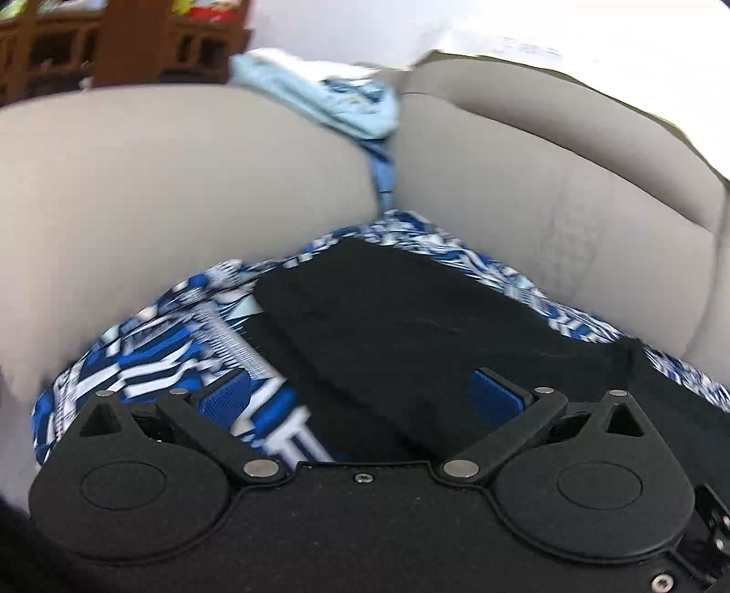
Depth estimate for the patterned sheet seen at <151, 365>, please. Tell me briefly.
Seen from the camera, the patterned sheet seen at <151, 365> lies at a depth of 19.9cm.

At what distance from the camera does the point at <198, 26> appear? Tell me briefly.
The point at <198, 26> is at a depth of 72.1cm.

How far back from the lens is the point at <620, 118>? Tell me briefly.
The point at <620, 118> lies at roughly 40.4cm from the camera.

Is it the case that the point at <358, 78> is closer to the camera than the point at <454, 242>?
No

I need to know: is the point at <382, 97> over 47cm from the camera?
Yes

